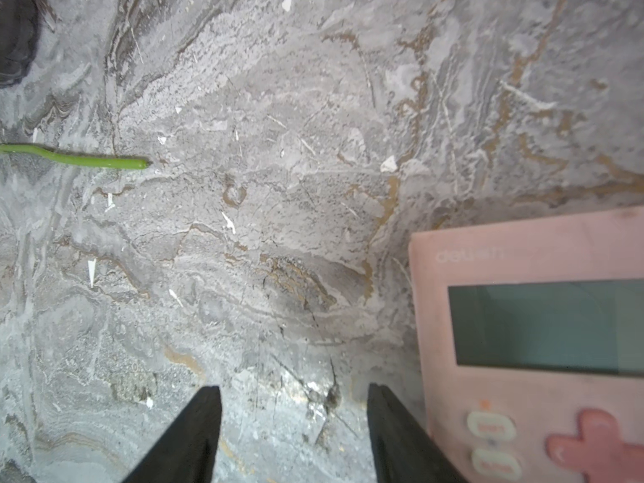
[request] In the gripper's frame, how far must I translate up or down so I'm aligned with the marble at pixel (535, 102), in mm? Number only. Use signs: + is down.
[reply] -84
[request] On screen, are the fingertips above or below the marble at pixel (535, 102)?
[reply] below
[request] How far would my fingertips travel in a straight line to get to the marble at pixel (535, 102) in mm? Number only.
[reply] 121
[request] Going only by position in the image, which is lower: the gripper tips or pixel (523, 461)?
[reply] pixel (523, 461)
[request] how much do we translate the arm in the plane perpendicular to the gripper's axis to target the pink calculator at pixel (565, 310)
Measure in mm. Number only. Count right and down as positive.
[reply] +73, -37
